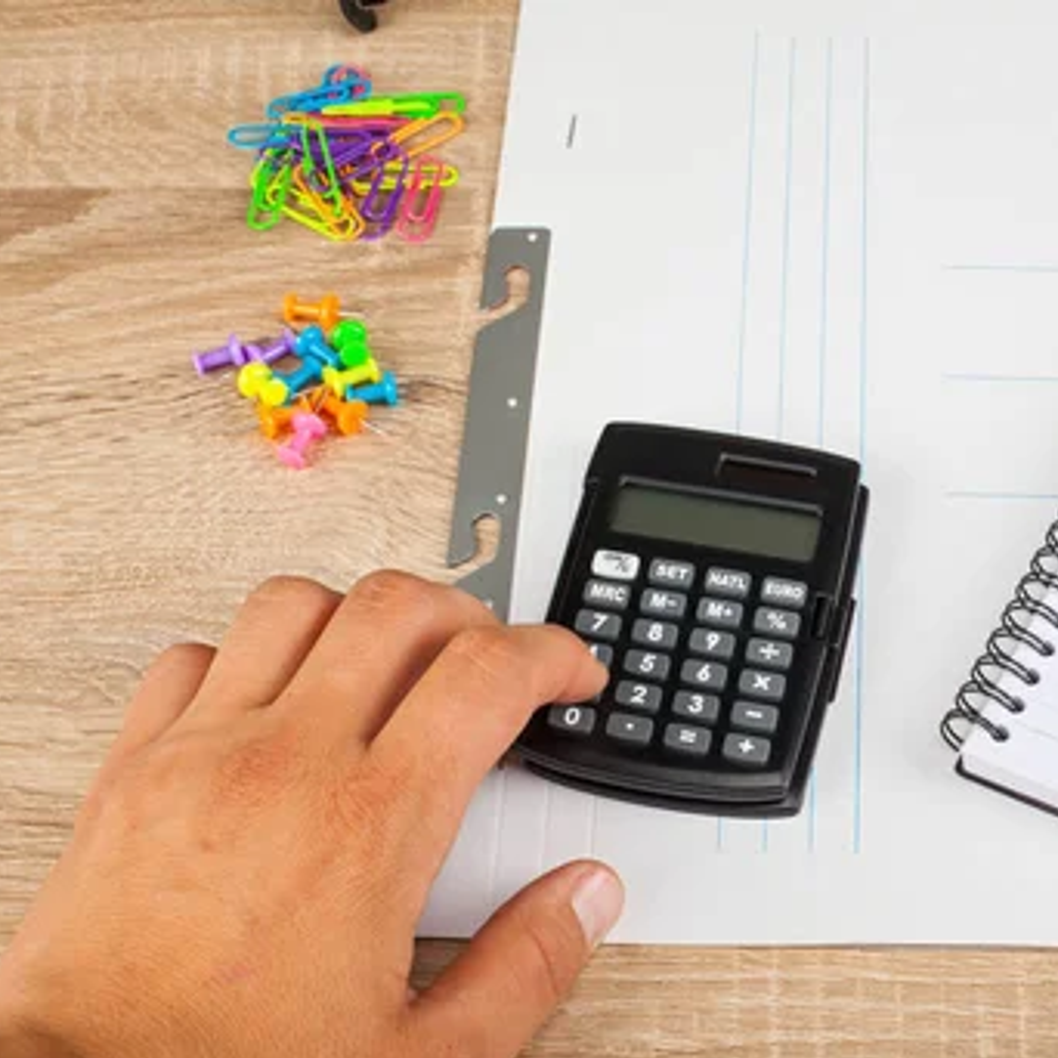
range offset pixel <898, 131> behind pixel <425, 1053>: 16 centimetres.
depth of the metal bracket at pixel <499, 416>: 75 centimetres.
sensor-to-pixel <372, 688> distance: 67 centimetres.
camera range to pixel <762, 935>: 68 centimetres.
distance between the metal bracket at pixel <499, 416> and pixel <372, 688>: 12 centimetres.
